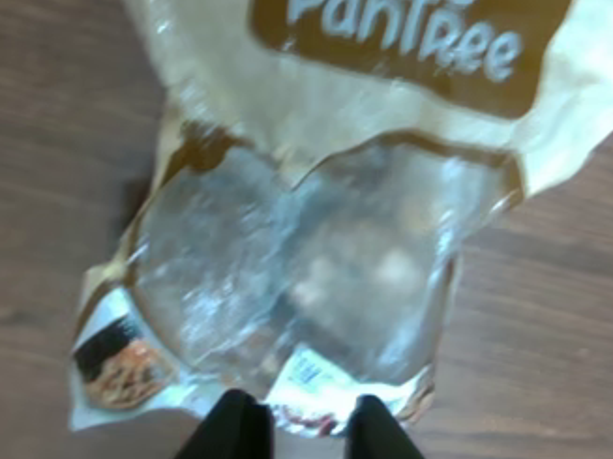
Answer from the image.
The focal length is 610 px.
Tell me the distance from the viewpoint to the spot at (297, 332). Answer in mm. About 206 millimetres
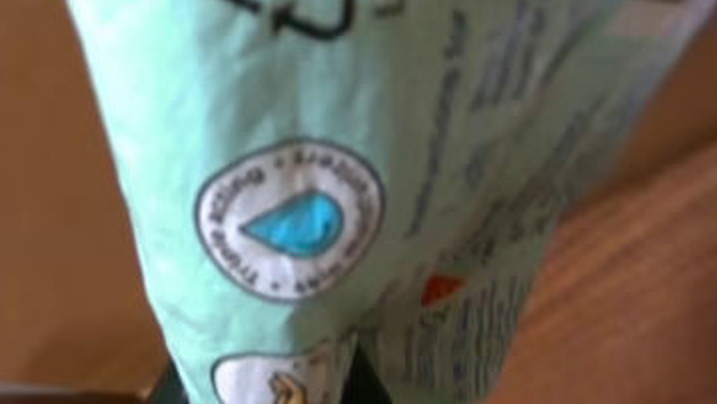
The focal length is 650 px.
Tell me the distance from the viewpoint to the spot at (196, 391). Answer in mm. About 67 millimetres
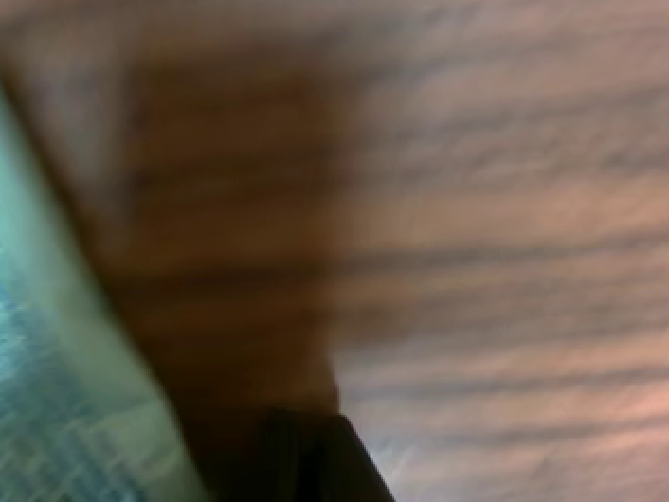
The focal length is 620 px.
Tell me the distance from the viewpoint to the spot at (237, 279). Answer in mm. About 89 millimetres
